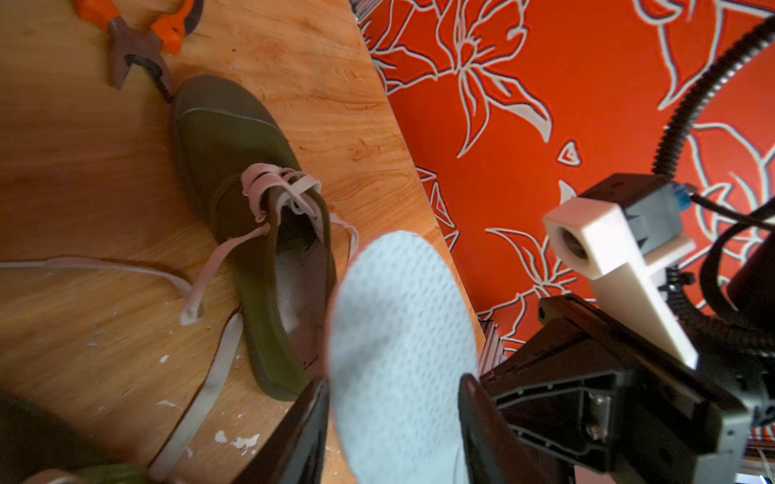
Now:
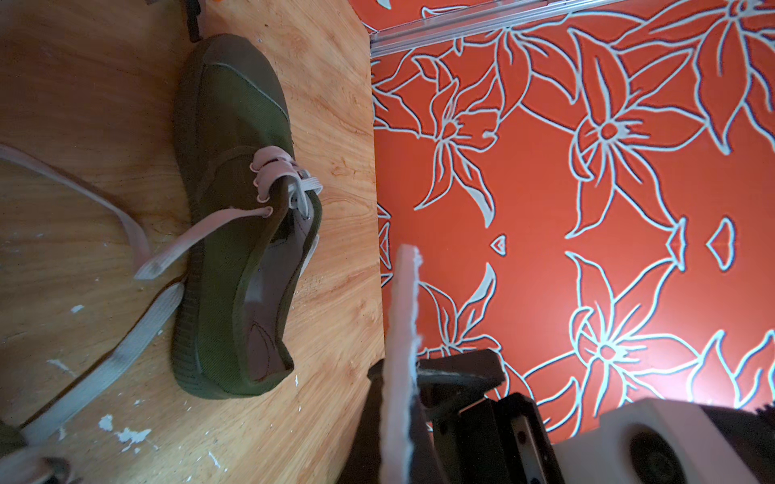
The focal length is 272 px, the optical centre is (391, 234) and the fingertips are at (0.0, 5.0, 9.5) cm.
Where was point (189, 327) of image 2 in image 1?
[252, 348]
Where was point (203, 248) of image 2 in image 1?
[236, 280]
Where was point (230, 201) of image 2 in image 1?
[229, 233]
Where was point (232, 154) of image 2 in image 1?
[224, 187]
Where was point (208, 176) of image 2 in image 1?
[213, 216]
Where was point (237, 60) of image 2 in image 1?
[205, 98]
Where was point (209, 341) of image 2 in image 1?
[268, 356]
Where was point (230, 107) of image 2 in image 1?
[213, 146]
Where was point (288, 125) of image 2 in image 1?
[281, 135]
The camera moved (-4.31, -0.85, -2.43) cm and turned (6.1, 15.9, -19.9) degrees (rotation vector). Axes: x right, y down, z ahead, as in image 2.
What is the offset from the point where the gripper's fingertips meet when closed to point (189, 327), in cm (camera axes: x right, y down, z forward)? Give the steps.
In image 1: (252, 348)
Lens distortion: small
With the camera's turn undone = (252, 348) rotated by (-6.1, -15.9, 19.9) degrees = (78, 329)
Disparity in x = 78 - 189 = -111 px
Pixels from centre = 78 - 391 = -313 px
Depth = (focal length * move right - pixels from centre * move ahead) / disparity = (272 * (-4.31) - (-313) * (-2.43)) / (-111) = (-1172.32 - 760.59) / (-111) = -1932.91 / (-111) = 17.4 cm
Right of the camera: about -13.0 cm
Down from the camera: about 5.6 cm
From the fingertips = (right, down, depth) - fingertips = (-13.0, 5.6, 17.4) - (0.0, 5.0, 9.5) = (-13.0, 0.6, 7.9) cm
Is that point where the fingertips would close? no
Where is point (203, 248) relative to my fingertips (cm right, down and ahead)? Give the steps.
In image 1: (236, 280)
Lens distortion: small
With the camera's turn undone = (236, 280) rotated by (-6.1, -15.9, 19.9) degrees = (96, 239)
Disparity in x = 96 - 203 = -107 px
Pixels from centre = 96 - 391 = -295 px
Depth = (focal length * move right - pixels from centre * move ahead) / disparity = (272 * (-4.31) - (-295) * (-2.43)) / (-107) = (-1172.32 - 716.85) / (-107) = -1889.17 / (-107) = 17.7 cm
Right of the camera = (x - centre x) * depth / focal length = (203 - 391) * 17.7 / 272 = -12.2 cm
Down from the camera = (y - centre y) * depth / focal length = (248 - 234) * 17.7 / 272 = 0.9 cm
From the fingertips = (right, down, depth) - fingertips = (-12.2, 0.9, 17.7) - (0.0, 5.0, 9.5) = (-12.2, -4.1, 8.2) cm
Is that point where the fingertips would close? no
